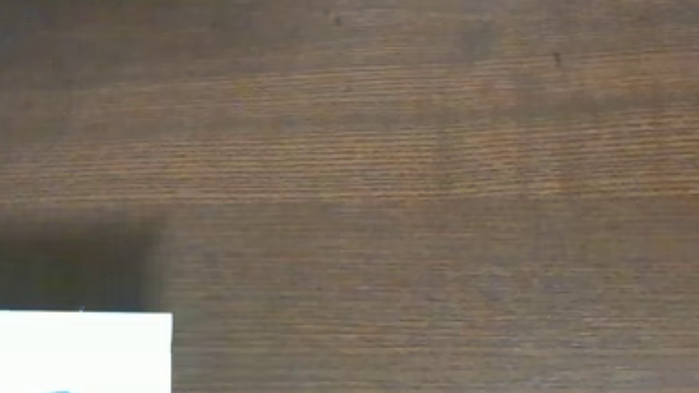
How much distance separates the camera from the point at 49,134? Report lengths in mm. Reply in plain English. From the viewpoint of this photo, the point at 49,134 is 324 mm away.
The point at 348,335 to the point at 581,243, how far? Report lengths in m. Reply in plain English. Between the point at 348,335 and the point at 581,243, the distance is 0.121 m.
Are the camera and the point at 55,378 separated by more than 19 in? no
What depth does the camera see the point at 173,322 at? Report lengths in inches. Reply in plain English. The camera is separated from the point at 173,322 by 11.8 in.
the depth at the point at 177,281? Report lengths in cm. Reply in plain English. From where the picture was taken, the point at 177,281 is about 30.3 cm away.
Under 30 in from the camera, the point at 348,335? yes
